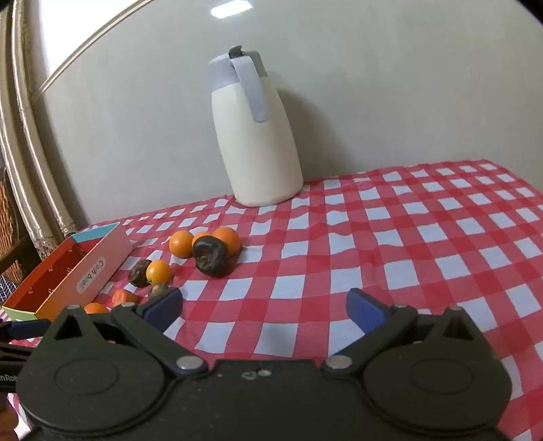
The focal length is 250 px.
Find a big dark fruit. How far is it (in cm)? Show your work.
Position in the image: (210, 251)
Endpoints: (208, 275), (211, 236)
Span in pixels = sqrt((211 - 208)**2 + (275 - 236)**2) = 39 px
True span ~ 4.4 cm
Depth = focal length * true span / span in pixels = 250 * 4.4 / 39 = 28.2 cm
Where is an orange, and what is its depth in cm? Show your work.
Position in the image: (227, 234)
Endpoints: (219, 227), (239, 249)
Span in pixels = sqrt((239 - 219)**2 + (249 - 227)**2) = 30 px
True span ~ 3.7 cm
Depth = focal length * true span / span in pixels = 250 * 3.7 / 30 = 30.8 cm
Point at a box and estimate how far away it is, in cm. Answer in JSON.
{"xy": [74, 273], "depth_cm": 26.9}
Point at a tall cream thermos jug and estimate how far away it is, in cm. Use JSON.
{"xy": [255, 138], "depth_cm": 36.6}
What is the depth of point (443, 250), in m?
0.21
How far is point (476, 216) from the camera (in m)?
0.23
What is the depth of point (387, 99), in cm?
39.9
